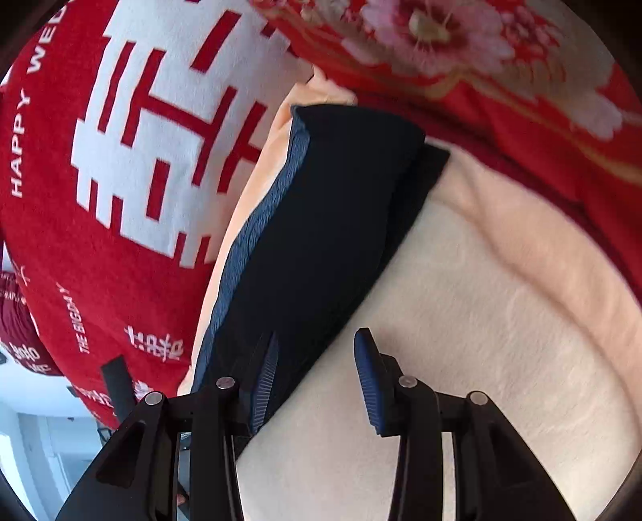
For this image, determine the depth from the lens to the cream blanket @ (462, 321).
It's 10.4 cm away.
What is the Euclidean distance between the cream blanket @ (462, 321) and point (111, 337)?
It's about 66.0 cm.
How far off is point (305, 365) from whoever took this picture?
18.4 cm.
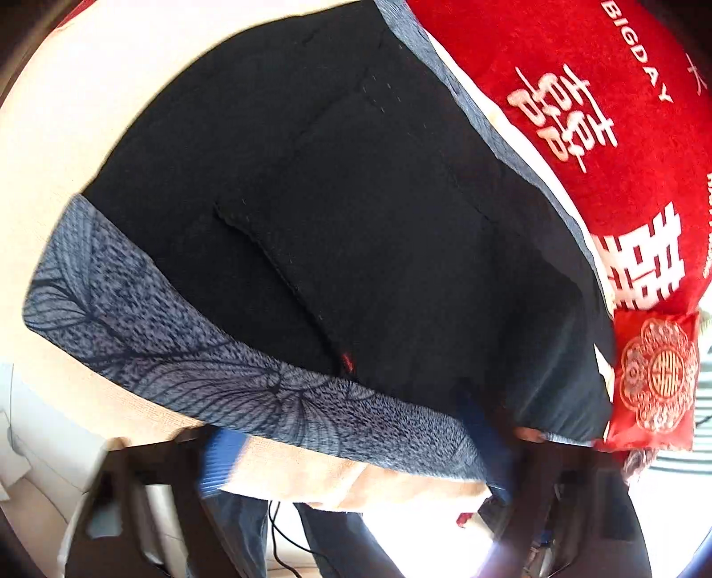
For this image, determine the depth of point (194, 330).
It's 7.9 cm away.
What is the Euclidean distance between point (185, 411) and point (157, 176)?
It's about 8.0 cm.
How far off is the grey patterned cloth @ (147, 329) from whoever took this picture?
6.9 cm.
